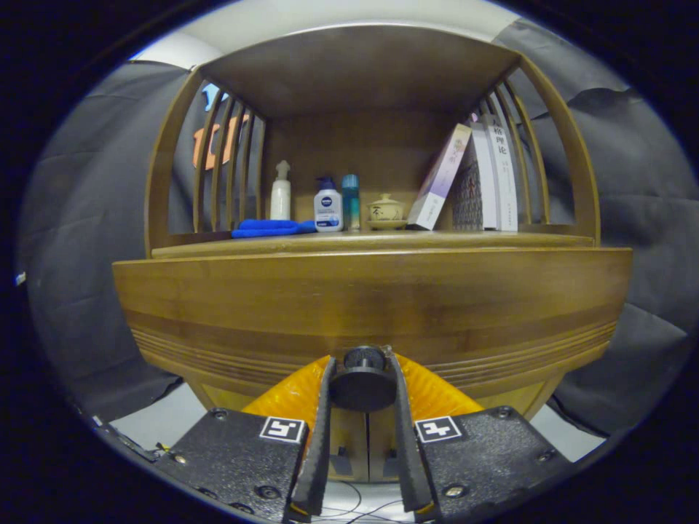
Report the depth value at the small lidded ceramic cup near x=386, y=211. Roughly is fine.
about 45 cm
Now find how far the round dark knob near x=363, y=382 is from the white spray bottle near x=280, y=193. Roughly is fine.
about 49 cm
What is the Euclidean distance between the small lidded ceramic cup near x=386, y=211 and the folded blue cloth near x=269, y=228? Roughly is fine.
about 23 cm
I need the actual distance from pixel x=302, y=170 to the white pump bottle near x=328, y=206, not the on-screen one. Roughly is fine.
about 14 cm
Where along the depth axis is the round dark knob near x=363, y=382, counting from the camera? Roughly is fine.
about 11 cm
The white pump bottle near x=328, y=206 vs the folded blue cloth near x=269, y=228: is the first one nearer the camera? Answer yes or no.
no
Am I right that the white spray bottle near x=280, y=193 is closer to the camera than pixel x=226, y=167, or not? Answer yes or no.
no
